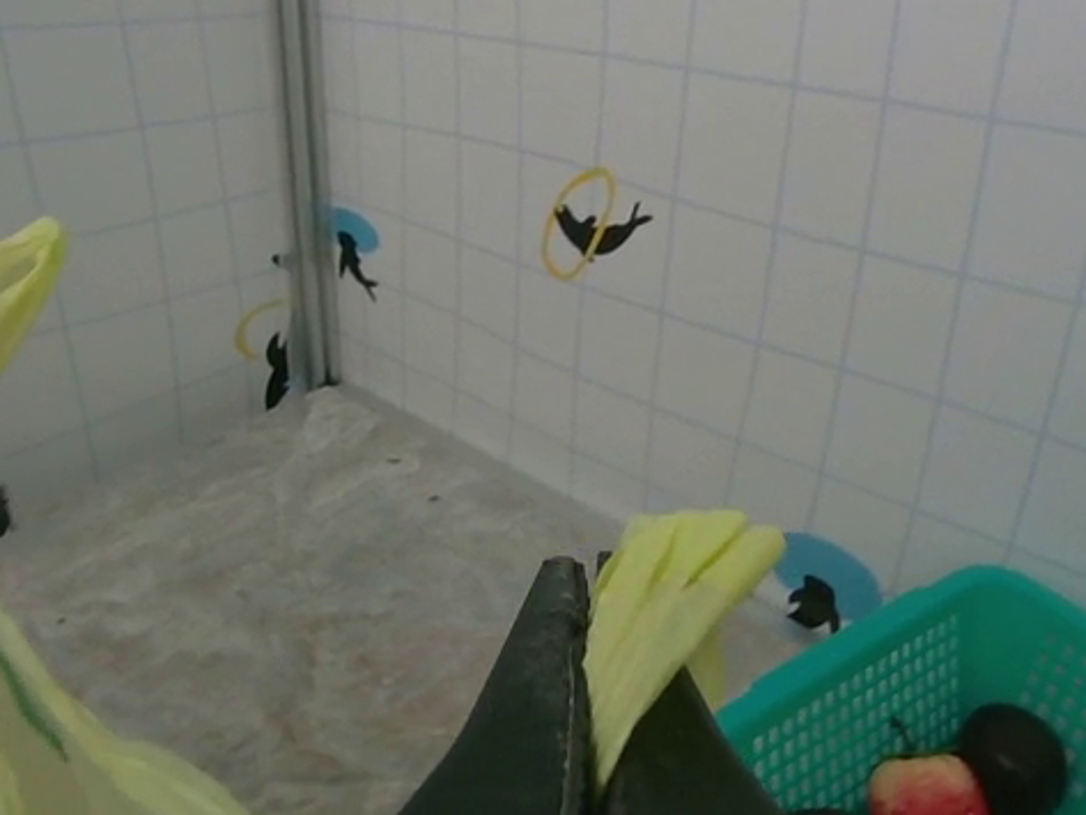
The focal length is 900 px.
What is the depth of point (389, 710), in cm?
55.8
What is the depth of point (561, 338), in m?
0.76
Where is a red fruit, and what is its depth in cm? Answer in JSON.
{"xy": [931, 790], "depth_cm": 45.7}
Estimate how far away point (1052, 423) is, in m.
0.52
